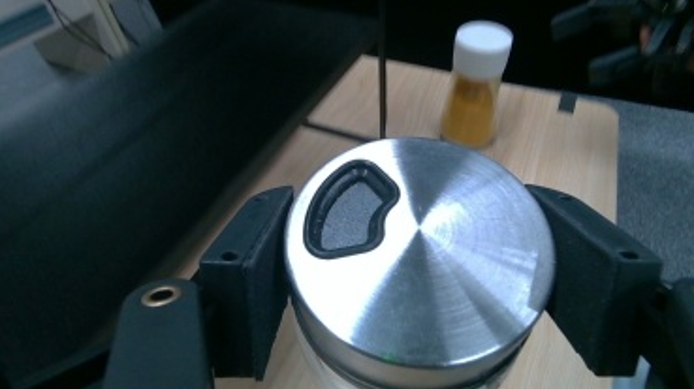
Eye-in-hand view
1. To focus on the white cap located at (482, 46) instead of the metal-lidded jar located at (418, 241), should a photographer set the lens farther or nearer? Format: JSON
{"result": "farther"}
2. To group a napkin with the white cap located at (482, 46), which side of the photo, right or left, should it be placed on? Format: JSON
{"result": "right"}
3. Rotate this image 180 degrees: would the white cap located at (482, 46) then appear higher than the metal-lidded jar located at (418, 241)? Format: JSON
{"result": "no"}
